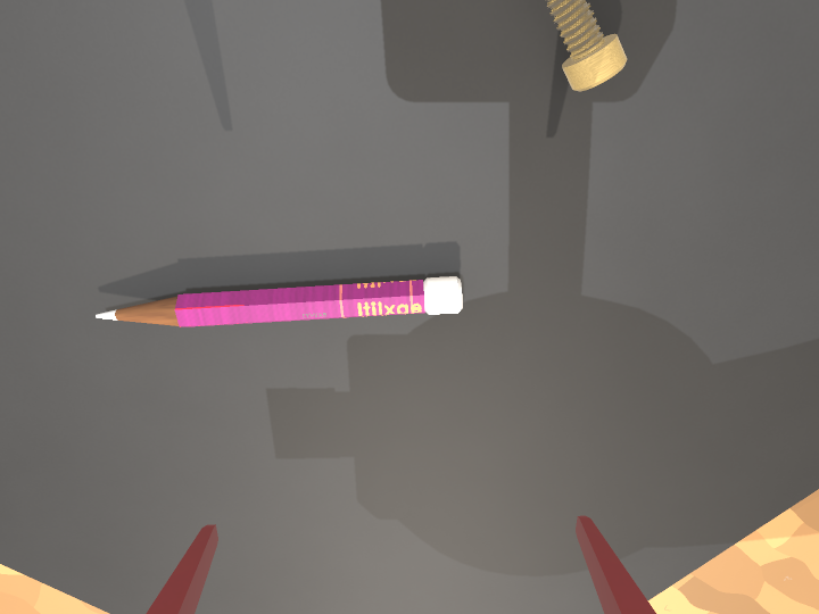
Please estimate how far the pencil lies ahead of the gripper tips along its pointing axis. Answer in inches. Tell me briefly.
Answer: Estimated 1.9 inches.
What distance is the spot at pixel x=803, y=500 from the robot's fingertips, in inches? Tell me briefly.
Answer: 6.1 inches, roughly.
Compute the distance between the fingertips and the spot at pixel x=428, y=522. Answer in inches. Tell me briefly.
Answer: Something like 3.3 inches.
from the fingertips, is the spot at pixel x=613, y=280 under 4.6 inches away
Answer: Yes.
For alignment with the pencil, what lateral step should the arm take, in inches? Tell me briefly.
Answer: Should be 1.0 inches to the left.
